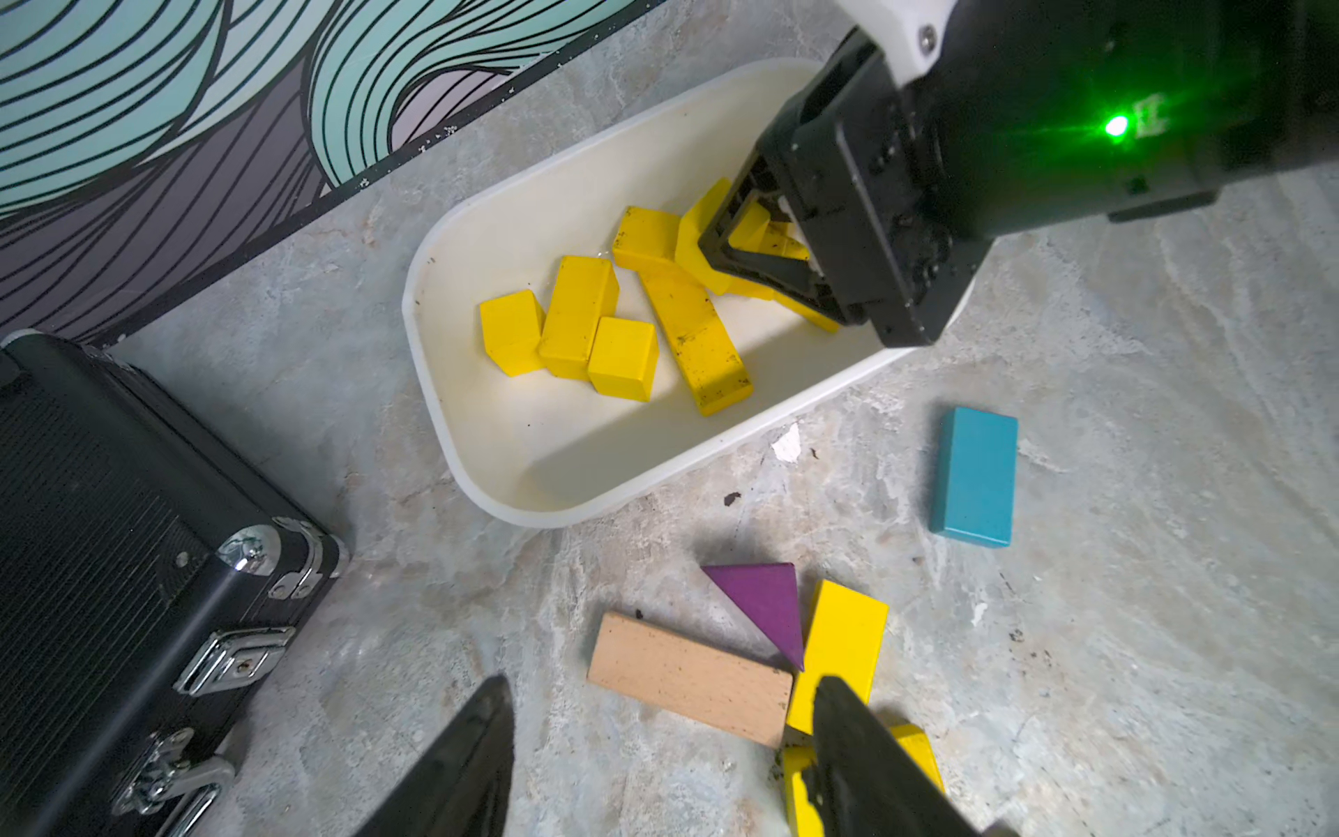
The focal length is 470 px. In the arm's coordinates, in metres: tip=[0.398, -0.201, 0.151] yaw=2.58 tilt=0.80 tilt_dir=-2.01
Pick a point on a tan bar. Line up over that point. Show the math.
Tan bar: pixel (687, 677)
Where the gripper would land: (697, 636)
Offset right in the image ≈ -0.004 m
Offset up in the image ≈ -0.016 m
Image right, in the arm's axes = (cos(yaw), sin(yaw)) = (cos(2.58), sin(2.58)) = (-0.846, 0.533)
Image up, in the arm's axes = (-sin(yaw), cos(yaw)) = (-0.533, -0.846)
Move = offset right * image right + offset up * image up = -0.004 * (-0.846, 0.533) + (-0.016) * (-0.533, -0.846) = (0.012, 0.011) m
Target = tip + move = (0.398, -0.201) + (0.012, 0.011) = (0.410, -0.190) m
Length of the move = sqrt(0.012^2 + 0.011^2) = 0.016 m
Lined up to begin with (within 0.02 m)? 0.016 < 0.02, so yes
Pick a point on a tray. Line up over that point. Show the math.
Tray: pixel (566, 450)
Where the gripper would land: (697, 636)
Offset right in the image ≈ -0.071 m
Offset up in the image ≈ 0.088 m
Image right, in the arm's axes = (cos(yaw), sin(yaw)) = (cos(2.58), sin(2.58)) = (-0.846, 0.533)
Image up, in the arm's axes = (-sin(yaw), cos(yaw)) = (-0.533, -0.846)
Move = offset right * image right + offset up * image up = -0.071 * (-0.846, 0.533) + 0.088 * (-0.533, -0.846) = (0.013, -0.112) m
Target = tip + move = (0.398, -0.201) + (0.013, -0.112) = (0.411, -0.313) m
Length of the move = sqrt(0.013^2 + (-0.112)^2) = 0.113 m
Lined up to begin with (within 0.02 m)? 0.113 >= 0.02, so no
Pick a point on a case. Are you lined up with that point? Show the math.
Case: pixel (109, 508)
Where the gripper would land: (697, 636)
Offset right in the image ≈ -0.262 m
Offset up in the image ≈ 0.052 m
Image right, in the arm's axes = (cos(yaw), sin(yaw)) = (cos(2.58), sin(2.58)) = (-0.846, 0.533)
Image up, in the arm's axes = (-sin(yaw), cos(yaw)) = (-0.533, -0.846)
Move = offset right * image right + offset up * image up = -0.262 * (-0.846, 0.533) + 0.052 * (-0.533, -0.846) = (0.194, -0.184) m
Target = tip + move = (0.398, -0.201) + (0.194, -0.184) = (0.592, -0.385) m
Length of the move = sqrt(0.194^2 + (-0.184)^2) = 0.267 m
Lined up (within 0.02 m)? 0.267 >= 0.02, so no
